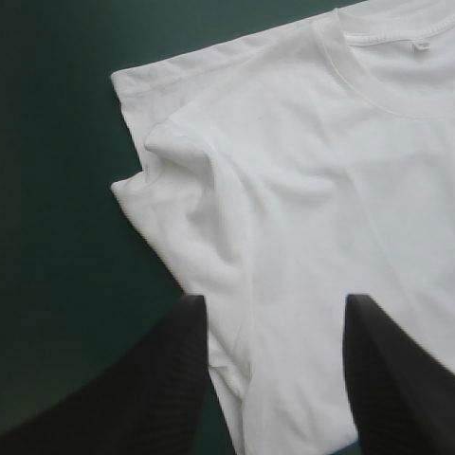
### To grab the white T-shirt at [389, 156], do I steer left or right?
Right

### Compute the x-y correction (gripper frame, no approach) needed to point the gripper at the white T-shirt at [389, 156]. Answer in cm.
Right 9.5 cm and down 2.9 cm

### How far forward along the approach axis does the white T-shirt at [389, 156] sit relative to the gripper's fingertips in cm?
About 27.4 cm

